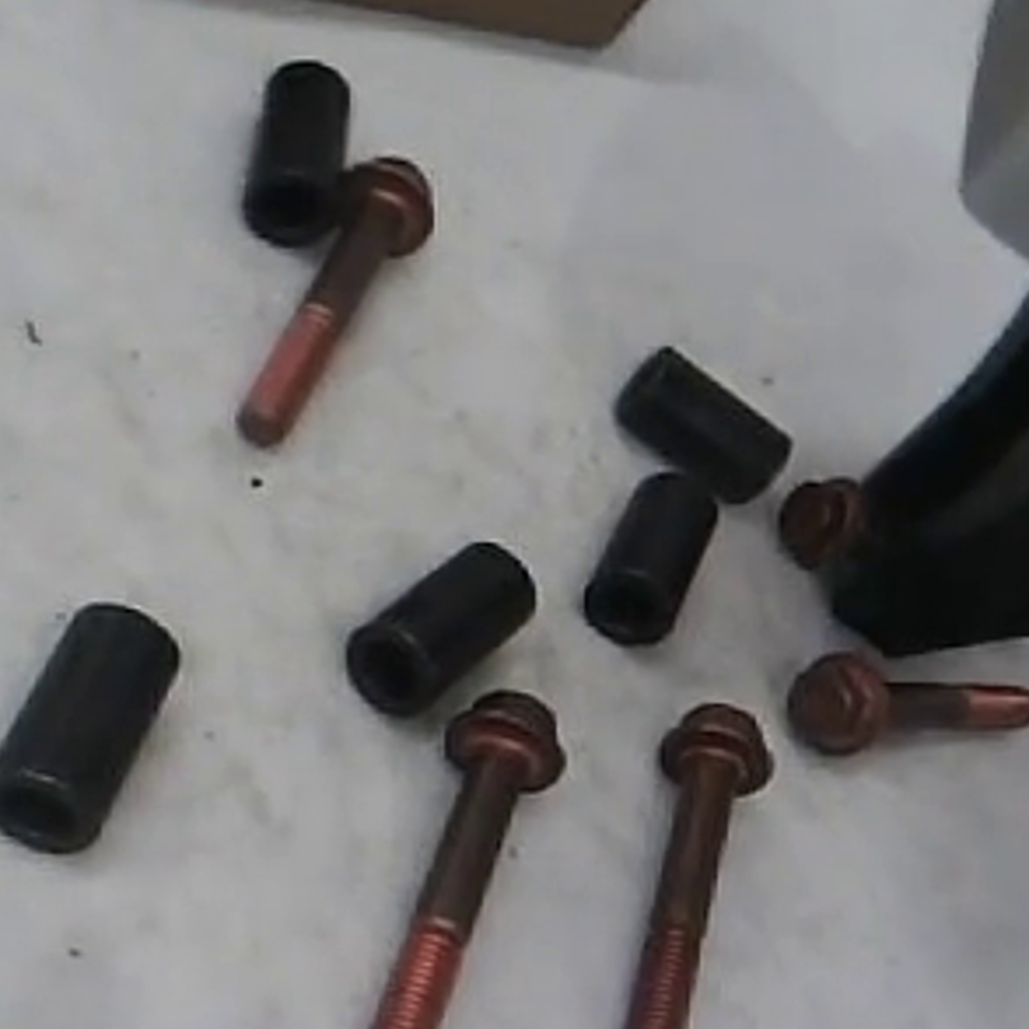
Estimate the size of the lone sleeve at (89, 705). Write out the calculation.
Physical size ~ 3.7 cm
Endpoints: (21, 844), (138, 609)
Size in pixels = sqrt((138 - 21)**2 + (844 - 609)**2) = 263 px
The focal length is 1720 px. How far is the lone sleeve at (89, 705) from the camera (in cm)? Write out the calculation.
Distance = focal length * physical size / size in pixels = 1720 * 3.7 / 263 = 24.2 cm
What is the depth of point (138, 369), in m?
0.292
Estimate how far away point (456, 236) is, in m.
0.357
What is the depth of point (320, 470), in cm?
30.4
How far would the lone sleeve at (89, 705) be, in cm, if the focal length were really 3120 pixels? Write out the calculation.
Distance = focal length * physical size / size in pixels = 3120 * 3.7 / 263 = 43.9 cm
